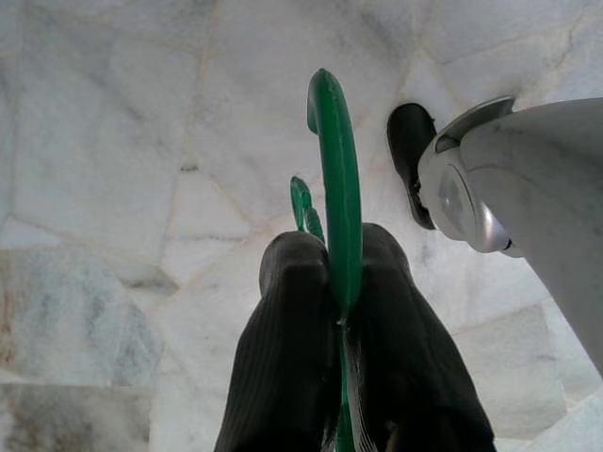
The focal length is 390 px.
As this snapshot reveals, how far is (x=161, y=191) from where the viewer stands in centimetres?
67.7

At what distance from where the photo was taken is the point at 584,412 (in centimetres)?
68.7

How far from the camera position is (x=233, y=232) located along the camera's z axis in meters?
0.679

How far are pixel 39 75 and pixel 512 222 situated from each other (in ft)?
2.519

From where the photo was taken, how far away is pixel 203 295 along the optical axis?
28.56 inches

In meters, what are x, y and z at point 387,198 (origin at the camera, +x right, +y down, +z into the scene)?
(0.139, -0.046, 0.623)

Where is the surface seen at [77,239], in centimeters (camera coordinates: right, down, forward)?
(-43.5, 2.5, 73.5)

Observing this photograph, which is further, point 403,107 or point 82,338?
point 82,338

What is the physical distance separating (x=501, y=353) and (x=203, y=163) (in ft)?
2.045

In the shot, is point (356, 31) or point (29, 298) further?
point (29, 298)

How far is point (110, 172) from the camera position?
2.241 ft

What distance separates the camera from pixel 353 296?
0.066 metres

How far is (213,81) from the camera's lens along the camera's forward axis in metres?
0.606

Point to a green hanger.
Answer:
(335, 159)

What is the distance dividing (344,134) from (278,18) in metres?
0.579

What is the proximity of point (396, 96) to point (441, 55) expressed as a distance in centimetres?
8.4

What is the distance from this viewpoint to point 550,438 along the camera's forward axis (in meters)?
0.712
